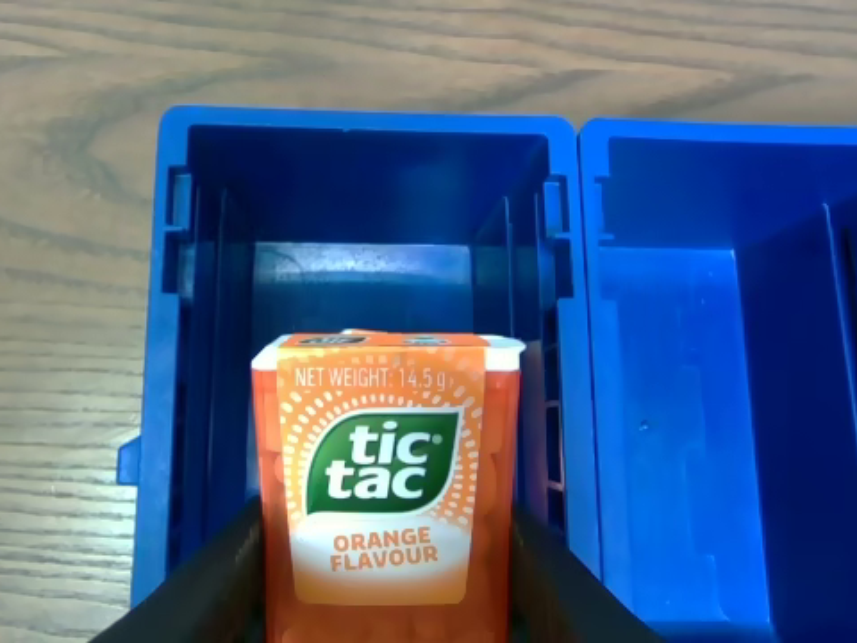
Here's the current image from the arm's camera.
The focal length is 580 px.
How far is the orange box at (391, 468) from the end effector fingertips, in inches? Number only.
1.0

